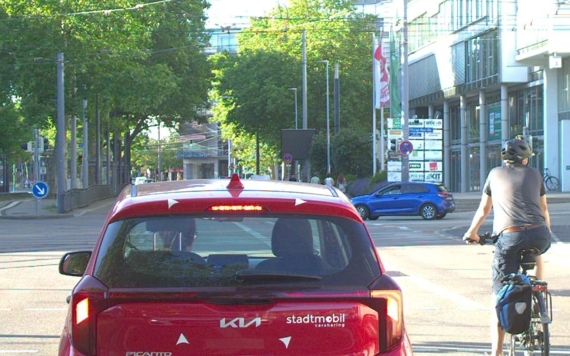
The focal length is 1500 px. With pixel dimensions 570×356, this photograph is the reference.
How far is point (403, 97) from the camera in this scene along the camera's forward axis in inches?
2989

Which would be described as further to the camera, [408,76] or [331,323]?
[408,76]

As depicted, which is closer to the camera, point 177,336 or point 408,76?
point 177,336

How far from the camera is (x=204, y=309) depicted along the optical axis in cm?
633

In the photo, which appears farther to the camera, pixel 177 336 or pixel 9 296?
pixel 9 296

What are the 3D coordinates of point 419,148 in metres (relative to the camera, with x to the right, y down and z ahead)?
(5.51, -1.21, 61.41)

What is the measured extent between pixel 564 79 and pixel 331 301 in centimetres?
7177

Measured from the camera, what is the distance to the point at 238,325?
20.9 feet

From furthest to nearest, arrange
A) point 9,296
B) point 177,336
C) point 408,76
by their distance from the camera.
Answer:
point 408,76 → point 9,296 → point 177,336

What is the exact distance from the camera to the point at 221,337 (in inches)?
249

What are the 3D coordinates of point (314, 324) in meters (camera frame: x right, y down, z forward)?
(0.12, 0.62, 6.36)

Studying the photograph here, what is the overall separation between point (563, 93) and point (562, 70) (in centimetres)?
119

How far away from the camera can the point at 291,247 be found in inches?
256

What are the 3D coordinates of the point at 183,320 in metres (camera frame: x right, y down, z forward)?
(-0.43, 0.60, 6.36)

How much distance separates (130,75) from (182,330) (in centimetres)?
6013

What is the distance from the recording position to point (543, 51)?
72.6 metres

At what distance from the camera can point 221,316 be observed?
6.32 meters

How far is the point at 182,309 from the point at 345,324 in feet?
2.30

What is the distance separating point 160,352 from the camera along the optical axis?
20.7 feet

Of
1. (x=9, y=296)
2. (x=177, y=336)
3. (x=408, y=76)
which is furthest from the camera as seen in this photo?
(x=408, y=76)

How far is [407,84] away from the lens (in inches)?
2972

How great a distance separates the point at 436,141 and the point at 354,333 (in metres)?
64.1

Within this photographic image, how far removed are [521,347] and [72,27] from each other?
55.3 meters
